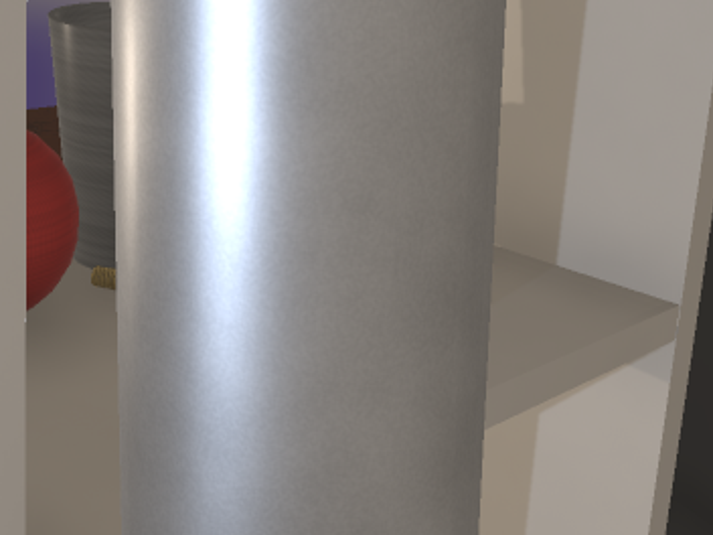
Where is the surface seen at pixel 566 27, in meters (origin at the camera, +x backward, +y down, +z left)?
(-0.561, -0.096, -0.083)

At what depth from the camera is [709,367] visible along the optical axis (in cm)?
103.2

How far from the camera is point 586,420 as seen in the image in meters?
0.596

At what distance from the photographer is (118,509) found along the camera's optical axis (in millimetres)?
373

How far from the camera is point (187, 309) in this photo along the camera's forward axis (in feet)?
0.758

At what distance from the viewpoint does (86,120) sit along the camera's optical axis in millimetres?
516

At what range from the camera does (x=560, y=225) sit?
22.97 inches

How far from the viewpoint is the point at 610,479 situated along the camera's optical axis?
0.595 m

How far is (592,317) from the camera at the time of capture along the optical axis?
53.6 centimetres

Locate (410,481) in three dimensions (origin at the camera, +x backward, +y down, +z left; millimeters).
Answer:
(-242, 36, -9)

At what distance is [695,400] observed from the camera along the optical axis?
1.048 m
